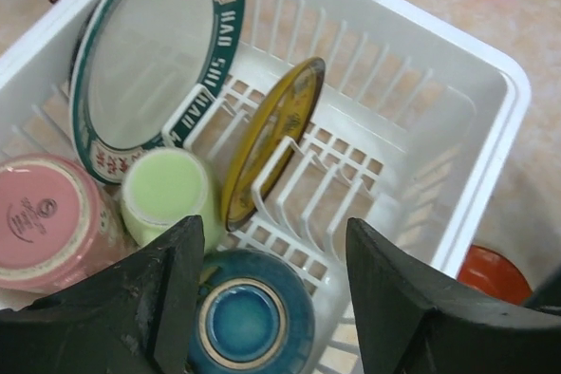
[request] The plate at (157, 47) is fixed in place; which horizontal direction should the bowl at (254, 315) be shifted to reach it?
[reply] left
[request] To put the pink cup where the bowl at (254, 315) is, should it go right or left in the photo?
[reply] right
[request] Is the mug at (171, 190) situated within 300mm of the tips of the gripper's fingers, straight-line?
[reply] yes
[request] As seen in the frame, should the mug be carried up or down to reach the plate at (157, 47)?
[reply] up
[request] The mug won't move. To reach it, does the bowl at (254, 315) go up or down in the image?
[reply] up
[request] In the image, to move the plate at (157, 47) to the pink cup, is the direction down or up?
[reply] down
